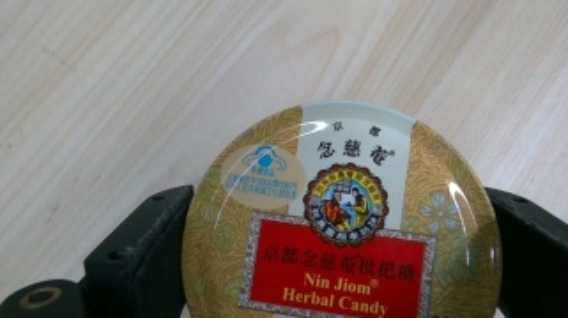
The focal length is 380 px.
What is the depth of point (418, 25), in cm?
16.6
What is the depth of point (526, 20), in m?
0.166
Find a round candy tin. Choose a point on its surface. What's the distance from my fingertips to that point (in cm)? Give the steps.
Where the fingertips would meet: pixel (333, 207), depth ≈ 11.2 cm
Round candy tin: pixel (342, 269), depth ≈ 7.6 cm
Ahead = object depth - fingertip depth = 7.6 - 11.2 = -3.6 cm
Right of the fingertips ≈ -0.2 cm
Down from the fingertips ≈ 1.0 cm
Distance = √(ahead² + right² + down²) = √((-3.6)² + (-0.2)² + 1.0²) = 3.7 cm
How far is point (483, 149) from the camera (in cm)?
15.6
